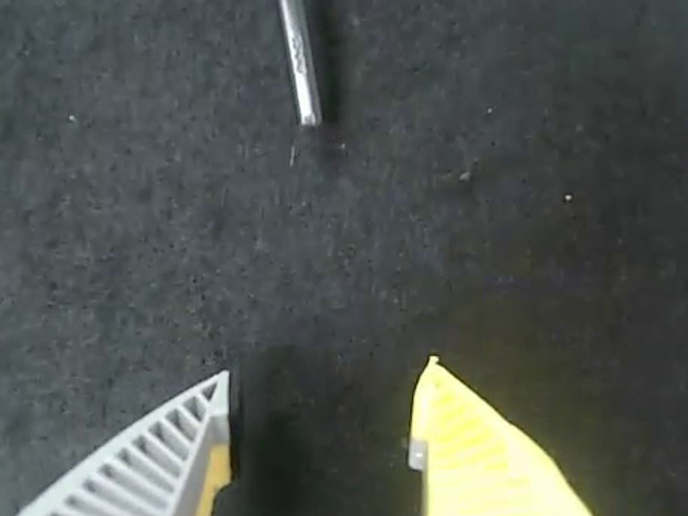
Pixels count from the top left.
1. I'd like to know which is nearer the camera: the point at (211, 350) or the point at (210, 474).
Looking at the point at (211, 350) and the point at (210, 474), the camera sits closer to the point at (210, 474).
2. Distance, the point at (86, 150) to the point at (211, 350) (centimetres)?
Between the point at (86, 150) and the point at (211, 350), the distance is 4.7 cm.
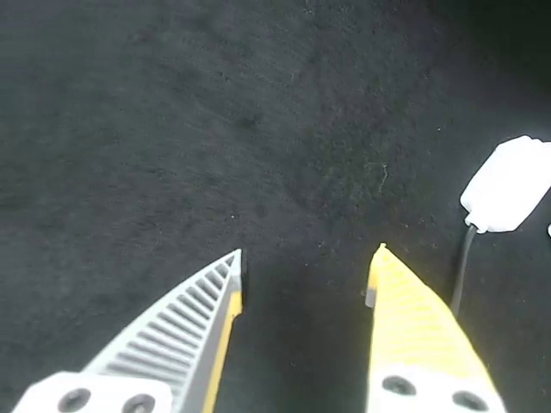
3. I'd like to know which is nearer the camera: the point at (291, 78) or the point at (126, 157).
Looking at the point at (291, 78) and the point at (126, 157), the camera sits closer to the point at (126, 157).
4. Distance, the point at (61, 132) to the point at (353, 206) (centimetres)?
Between the point at (61, 132) and the point at (353, 206), the distance is 14.0 cm.
